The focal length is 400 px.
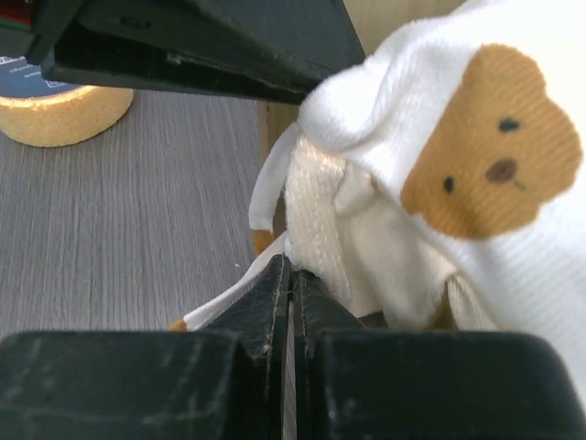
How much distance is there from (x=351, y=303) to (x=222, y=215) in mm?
161

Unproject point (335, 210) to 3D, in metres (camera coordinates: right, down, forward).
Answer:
(0.012, -0.003, 0.111)

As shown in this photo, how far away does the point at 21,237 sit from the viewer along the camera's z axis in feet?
0.829

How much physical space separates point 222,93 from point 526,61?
83 mm

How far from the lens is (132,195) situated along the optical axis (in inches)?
10.82

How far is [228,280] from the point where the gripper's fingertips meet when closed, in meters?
0.099

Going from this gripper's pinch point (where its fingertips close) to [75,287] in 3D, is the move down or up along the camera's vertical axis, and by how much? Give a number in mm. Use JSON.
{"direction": "down", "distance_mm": 22}

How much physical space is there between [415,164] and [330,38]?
0.045 m

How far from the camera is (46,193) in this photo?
27.3 cm

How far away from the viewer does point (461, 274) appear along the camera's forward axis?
77 mm

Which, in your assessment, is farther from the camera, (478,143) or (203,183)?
(203,183)

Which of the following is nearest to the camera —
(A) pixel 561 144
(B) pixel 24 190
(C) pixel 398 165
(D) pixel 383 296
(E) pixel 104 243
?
(A) pixel 561 144

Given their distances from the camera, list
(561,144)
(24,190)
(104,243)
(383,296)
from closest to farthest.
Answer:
1. (561,144)
2. (383,296)
3. (104,243)
4. (24,190)

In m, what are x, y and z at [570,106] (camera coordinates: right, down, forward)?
(0.046, -0.019, 0.065)

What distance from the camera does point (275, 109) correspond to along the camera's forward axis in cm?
15.5

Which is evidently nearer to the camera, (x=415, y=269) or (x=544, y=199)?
(x=544, y=199)

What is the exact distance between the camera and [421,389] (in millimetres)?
32

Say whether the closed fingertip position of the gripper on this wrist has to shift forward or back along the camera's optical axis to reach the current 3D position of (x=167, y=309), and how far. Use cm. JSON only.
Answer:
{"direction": "forward", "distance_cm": 7.8}

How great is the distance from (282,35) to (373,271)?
0.066 metres

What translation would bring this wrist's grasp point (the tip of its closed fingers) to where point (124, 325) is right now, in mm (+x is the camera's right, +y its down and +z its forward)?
(-93, 42, 72)

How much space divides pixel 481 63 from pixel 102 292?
0.228m

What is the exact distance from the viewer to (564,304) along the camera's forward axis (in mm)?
64

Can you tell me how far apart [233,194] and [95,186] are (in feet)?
0.317

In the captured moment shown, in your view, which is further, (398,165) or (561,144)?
(398,165)

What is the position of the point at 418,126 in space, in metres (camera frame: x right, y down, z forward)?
(0.027, -0.020, 0.083)

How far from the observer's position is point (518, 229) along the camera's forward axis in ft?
0.216

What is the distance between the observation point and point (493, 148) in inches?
2.70
